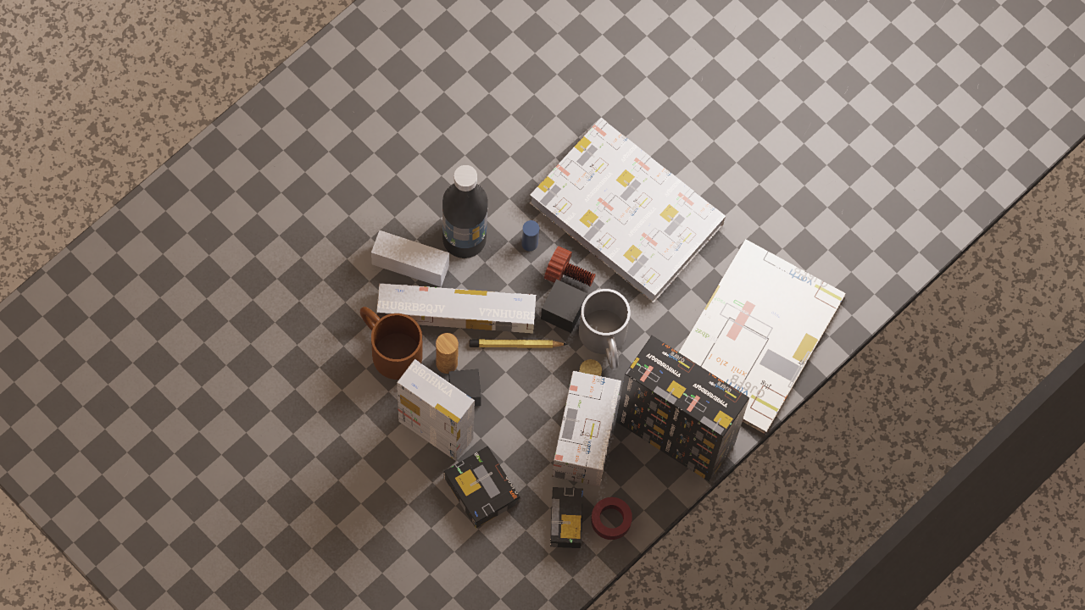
**Question:** From where this photo was taken, how far away is the cylinder at (x=447, y=352), in metres?
**Answer:** approx. 4.00 m

**Question:** Which is farther away in this picture, the book at (x=762, y=329) or pixel (x=826, y=392)?
**Answer:** pixel (x=826, y=392)

**Question:** How far does the box at (x=459, y=307) lie from the point of view of this shot, in metres?
**Answer:** approx. 4.07 m

**Question:** More than 2 m between the camera and pixel (x=451, y=441)? Return a boolean.
**Answer:** true

**Question:** Which one's nearer, pixel (x=535, y=228) or pixel (x=759, y=458)?
**Answer:** pixel (x=535, y=228)

**Question:** camera to pixel (x=581, y=502) distance pls
Measure in metres.
**Answer:** approx. 4.00 m

